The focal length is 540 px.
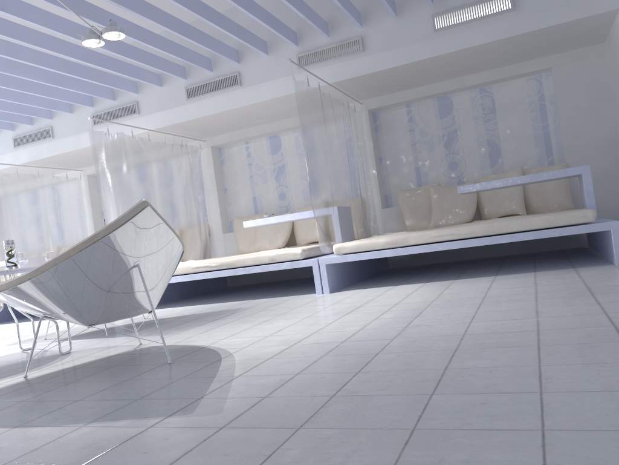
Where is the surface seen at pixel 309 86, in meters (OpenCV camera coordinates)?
(0.00, -1.31, 4.80)

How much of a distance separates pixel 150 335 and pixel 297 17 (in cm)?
366

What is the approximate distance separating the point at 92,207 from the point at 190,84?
3018 millimetres

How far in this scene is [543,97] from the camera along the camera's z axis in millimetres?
5776

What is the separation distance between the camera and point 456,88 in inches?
233

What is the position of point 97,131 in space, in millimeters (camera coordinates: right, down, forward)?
(-2134, -1011, 5384)

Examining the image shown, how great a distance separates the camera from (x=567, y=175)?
4440mm

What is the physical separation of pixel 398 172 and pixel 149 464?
5.50m

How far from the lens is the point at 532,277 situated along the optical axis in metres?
3.63

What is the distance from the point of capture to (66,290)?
238cm

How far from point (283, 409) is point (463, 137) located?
5.19 m

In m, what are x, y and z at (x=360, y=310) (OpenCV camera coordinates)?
(0.31, 0.47, 3.25)

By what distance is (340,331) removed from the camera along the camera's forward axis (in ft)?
8.63

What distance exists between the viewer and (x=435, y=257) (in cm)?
609

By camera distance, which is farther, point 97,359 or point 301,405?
point 97,359

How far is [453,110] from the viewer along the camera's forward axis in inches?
242

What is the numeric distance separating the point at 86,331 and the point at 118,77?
10.4 feet

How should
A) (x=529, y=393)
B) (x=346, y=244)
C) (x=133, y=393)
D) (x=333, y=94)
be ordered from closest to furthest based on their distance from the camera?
(x=529, y=393) < (x=133, y=393) < (x=346, y=244) < (x=333, y=94)

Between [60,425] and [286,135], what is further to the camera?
[286,135]

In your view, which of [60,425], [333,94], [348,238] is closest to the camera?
[60,425]

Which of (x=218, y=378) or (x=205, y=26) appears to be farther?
(x=205, y=26)

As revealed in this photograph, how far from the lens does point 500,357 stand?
1.75 m

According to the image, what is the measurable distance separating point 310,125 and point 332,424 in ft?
12.1
